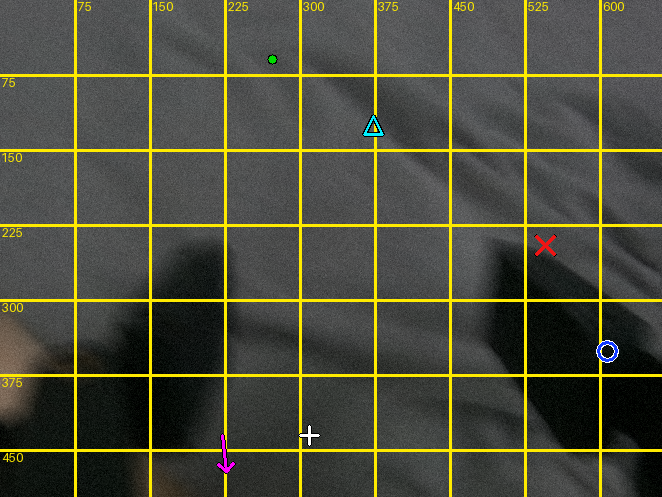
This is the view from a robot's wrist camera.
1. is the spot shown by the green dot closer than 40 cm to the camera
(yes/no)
Yes.
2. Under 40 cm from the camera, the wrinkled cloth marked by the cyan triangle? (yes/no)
Yes.
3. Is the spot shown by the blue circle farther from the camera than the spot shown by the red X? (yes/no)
No.
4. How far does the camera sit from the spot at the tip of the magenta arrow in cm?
13.2 cm.
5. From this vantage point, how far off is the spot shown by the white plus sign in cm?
14.0 cm.
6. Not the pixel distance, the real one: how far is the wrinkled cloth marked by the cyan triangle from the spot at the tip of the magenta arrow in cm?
14.8 cm.
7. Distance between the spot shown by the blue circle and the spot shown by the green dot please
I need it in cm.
19.0 cm.
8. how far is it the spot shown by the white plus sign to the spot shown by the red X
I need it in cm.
12.3 cm.
